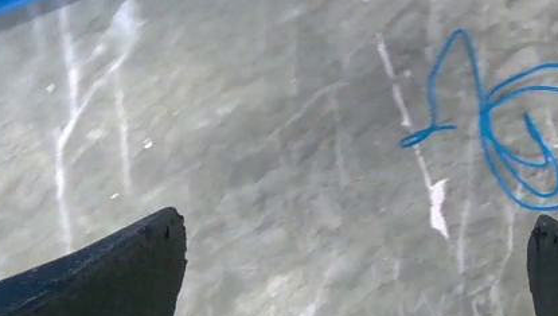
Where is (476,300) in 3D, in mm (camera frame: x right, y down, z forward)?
(110, 79, 309)

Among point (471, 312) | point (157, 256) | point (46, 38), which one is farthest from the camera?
point (471, 312)

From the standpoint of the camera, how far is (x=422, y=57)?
29.4 cm

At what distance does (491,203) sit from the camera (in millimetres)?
304

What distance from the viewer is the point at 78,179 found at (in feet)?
0.971

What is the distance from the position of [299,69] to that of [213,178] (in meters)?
0.069

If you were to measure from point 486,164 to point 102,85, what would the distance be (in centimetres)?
19.7

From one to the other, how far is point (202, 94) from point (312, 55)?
57 millimetres

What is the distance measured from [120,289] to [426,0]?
23.0 centimetres

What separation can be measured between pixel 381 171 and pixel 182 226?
0.553ft

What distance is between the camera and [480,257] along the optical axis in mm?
307

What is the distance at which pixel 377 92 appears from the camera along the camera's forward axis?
0.296 metres

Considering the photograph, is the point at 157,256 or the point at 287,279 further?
the point at 287,279

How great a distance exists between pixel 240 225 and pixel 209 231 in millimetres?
15

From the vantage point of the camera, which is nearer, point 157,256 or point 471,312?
point 157,256

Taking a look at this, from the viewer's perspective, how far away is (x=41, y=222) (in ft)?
0.977

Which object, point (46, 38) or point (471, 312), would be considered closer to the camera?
point (46, 38)

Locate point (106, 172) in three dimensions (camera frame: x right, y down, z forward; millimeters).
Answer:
(-80, 7, 296)

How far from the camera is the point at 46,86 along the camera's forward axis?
29.1cm

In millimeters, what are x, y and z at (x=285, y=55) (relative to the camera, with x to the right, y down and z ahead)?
(5, -51, 293)

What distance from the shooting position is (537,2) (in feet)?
0.962

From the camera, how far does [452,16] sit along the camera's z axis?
11.52 inches

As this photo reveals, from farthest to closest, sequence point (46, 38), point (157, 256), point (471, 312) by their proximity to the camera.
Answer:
point (471, 312)
point (46, 38)
point (157, 256)
